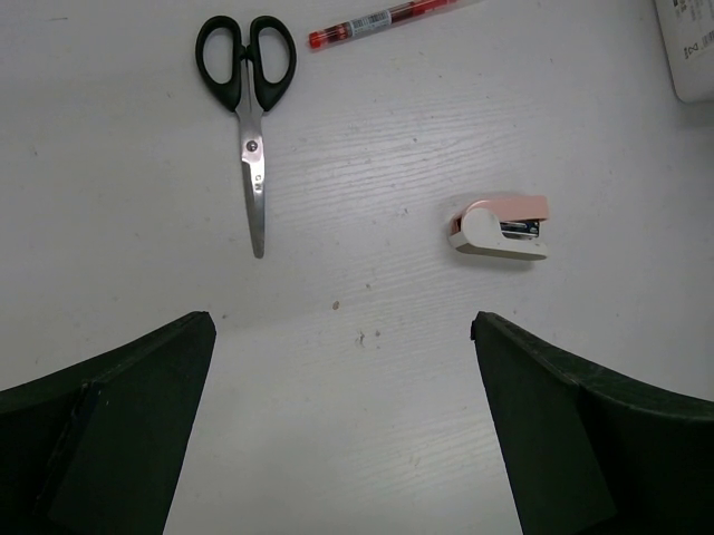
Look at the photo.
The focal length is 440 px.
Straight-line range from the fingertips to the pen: 240 millimetres.
